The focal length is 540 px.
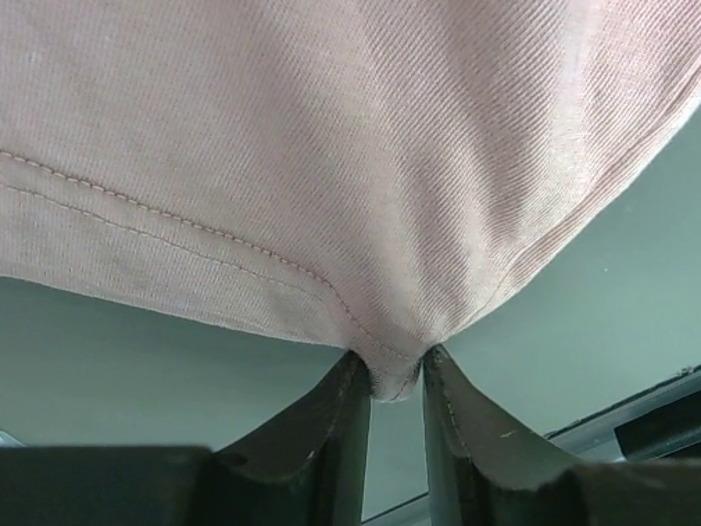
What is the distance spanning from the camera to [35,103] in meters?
0.093

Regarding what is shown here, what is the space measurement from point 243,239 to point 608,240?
0.266 feet

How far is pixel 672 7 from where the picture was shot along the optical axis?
79 millimetres

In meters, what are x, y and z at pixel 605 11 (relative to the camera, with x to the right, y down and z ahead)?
(0.038, -0.038, 0.079)

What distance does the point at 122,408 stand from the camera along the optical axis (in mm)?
171

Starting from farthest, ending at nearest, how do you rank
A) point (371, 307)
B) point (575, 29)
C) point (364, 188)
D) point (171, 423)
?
1. point (171, 423)
2. point (371, 307)
3. point (364, 188)
4. point (575, 29)

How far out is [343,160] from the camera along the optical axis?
0.331 ft

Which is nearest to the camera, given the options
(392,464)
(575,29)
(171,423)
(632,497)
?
(632,497)

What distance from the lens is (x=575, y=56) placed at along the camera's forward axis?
83 mm

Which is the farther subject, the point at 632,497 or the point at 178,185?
the point at 178,185

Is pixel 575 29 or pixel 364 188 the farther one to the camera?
pixel 364 188

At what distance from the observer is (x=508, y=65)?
84mm

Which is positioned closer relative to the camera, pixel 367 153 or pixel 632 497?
pixel 632 497

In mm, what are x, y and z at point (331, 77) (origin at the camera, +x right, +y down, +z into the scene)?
(-3, -30, 89)

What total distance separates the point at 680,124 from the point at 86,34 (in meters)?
0.098

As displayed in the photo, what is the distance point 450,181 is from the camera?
0.102 metres

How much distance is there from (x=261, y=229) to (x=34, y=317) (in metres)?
0.066

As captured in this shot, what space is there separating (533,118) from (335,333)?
70 millimetres

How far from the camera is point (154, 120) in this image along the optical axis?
9.7 cm

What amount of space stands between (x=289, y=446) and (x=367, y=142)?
5.3 centimetres

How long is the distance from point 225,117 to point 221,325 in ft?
0.184

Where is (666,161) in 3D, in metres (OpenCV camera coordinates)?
(0.063, -0.020, 0.103)

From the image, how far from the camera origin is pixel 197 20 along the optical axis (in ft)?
0.275
